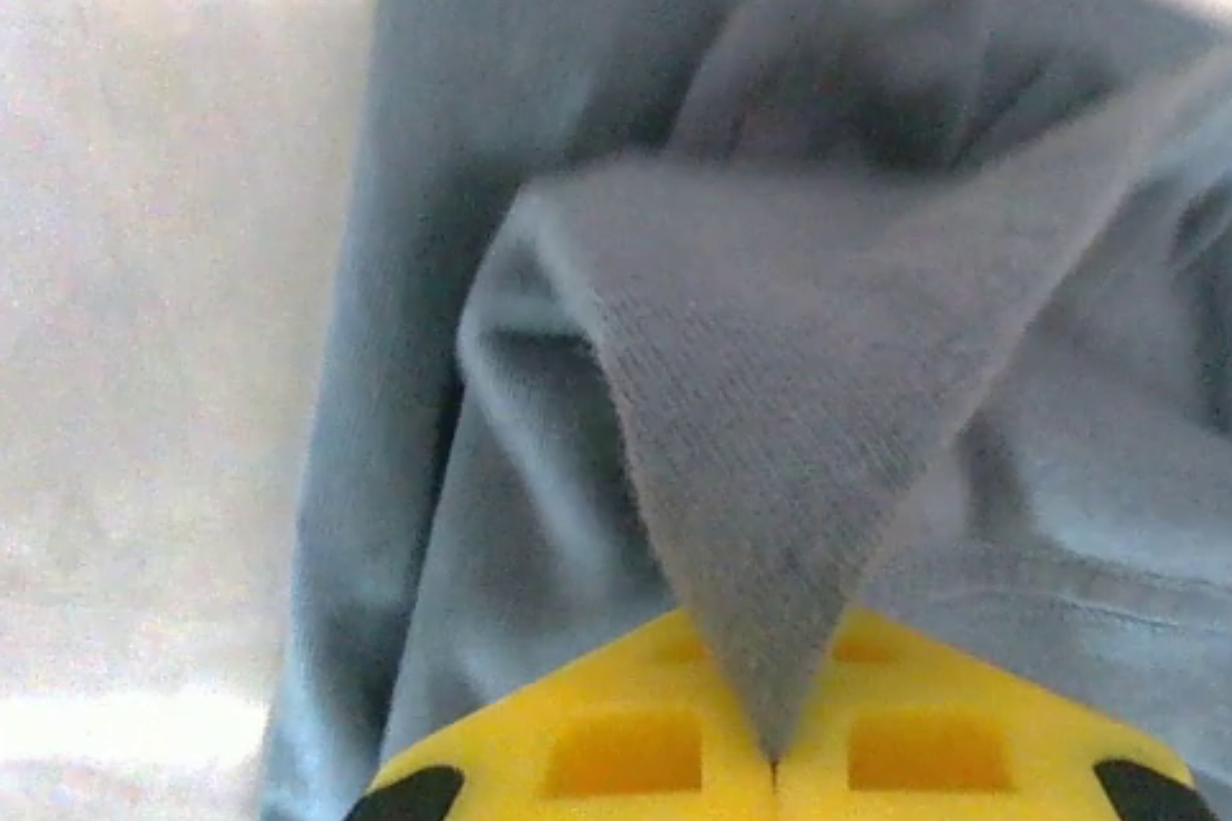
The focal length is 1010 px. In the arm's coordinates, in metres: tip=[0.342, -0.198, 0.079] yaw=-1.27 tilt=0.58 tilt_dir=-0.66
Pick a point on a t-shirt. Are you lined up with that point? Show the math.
T-shirt: at (1036, 429)
Spot straight below the gripper: (621, 515)
Gap right in the picture ≈ 0.073 m
Gap up in the picture ≈ 0.000 m
Picture right, in the arm's axes = (cos(yaw), sin(yaw)) = (cos(-1.27), sin(-1.27)) = (0.296, -0.955)
Picture up, in the arm's axes = (-sin(yaw), cos(yaw)) = (0.955, 0.296)
Move = gap right × picture right + gap up × picture up = 0.073 × (0.296, -0.955) + 0.000 × (0.955, 0.296) = (0.022, -0.070) m
Target = tip + move = (0.342, -0.198) + (0.022, -0.070) = (0.364, -0.268) m
Length of the move = √(0.022² + (-0.070)²) = 0.073 m
Lined up (within 0.02 m)? 0.073 ≥ 0.02, so no
